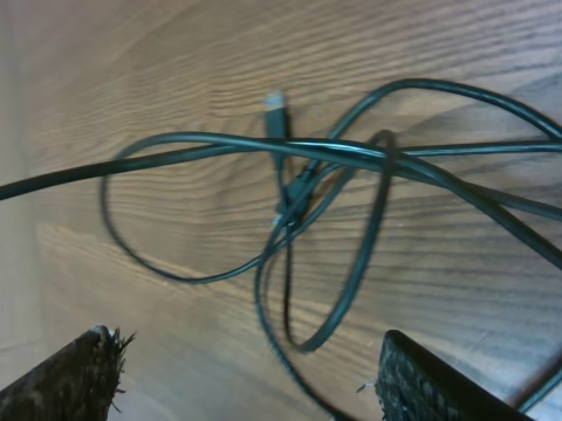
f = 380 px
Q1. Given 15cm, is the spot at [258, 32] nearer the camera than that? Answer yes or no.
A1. no

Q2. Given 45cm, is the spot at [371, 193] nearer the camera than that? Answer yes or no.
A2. yes

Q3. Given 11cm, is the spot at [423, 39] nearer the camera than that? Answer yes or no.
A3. no

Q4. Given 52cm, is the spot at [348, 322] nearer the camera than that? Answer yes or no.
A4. yes

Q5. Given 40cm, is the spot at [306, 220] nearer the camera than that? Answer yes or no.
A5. yes

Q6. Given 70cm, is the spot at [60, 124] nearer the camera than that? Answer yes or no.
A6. yes

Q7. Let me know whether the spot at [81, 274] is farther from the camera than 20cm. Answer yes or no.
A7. yes

